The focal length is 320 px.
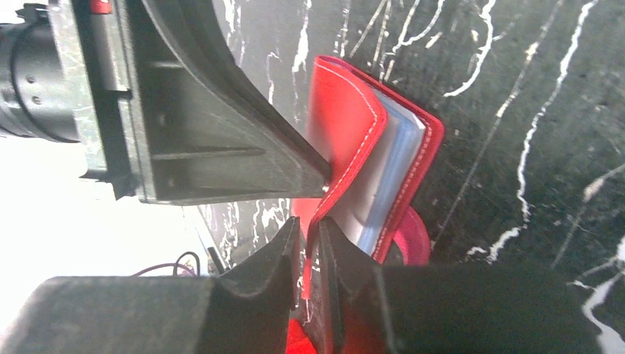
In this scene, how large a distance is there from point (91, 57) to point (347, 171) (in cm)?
11.1

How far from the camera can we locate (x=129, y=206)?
26.85 inches

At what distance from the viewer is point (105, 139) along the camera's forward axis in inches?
5.18

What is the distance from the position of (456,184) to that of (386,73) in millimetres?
57

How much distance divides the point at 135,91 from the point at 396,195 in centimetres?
11.5

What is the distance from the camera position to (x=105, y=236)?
687 millimetres

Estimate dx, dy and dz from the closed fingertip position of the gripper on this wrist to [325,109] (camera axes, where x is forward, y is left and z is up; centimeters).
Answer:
(1.1, -0.8, 5.4)

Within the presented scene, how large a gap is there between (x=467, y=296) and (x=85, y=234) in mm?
803

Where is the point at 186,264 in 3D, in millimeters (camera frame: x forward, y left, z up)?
(565, 224, -149)

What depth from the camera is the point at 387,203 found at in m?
0.139

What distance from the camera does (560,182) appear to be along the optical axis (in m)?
0.093

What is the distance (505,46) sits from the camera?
9.8 cm

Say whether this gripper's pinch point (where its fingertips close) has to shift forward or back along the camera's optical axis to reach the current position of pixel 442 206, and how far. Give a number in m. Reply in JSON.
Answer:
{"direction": "back", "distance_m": 0.019}

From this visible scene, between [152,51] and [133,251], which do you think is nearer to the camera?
[152,51]

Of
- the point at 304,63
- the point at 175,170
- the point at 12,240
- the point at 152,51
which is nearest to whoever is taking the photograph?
the point at 152,51

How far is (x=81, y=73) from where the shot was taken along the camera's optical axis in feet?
0.396

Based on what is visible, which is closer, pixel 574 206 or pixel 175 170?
pixel 574 206

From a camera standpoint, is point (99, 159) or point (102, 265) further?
point (102, 265)

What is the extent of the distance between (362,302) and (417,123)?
9.4cm

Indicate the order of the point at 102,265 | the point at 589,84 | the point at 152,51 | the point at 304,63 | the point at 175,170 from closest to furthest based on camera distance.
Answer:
the point at 589,84
the point at 152,51
the point at 175,170
the point at 304,63
the point at 102,265

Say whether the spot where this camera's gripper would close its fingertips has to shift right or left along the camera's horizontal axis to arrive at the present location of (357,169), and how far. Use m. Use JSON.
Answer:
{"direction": "right", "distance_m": 0.021}

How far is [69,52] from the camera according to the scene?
11.9 centimetres

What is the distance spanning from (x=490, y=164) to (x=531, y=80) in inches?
1.14

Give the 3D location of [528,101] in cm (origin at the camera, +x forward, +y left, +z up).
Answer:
(9.6, -6.5, 2.4)

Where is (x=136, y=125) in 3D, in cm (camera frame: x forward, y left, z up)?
(13.3, 7.4, 2.3)

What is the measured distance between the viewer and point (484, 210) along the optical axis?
0.115 meters

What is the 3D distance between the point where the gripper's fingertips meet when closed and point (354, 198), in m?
0.024
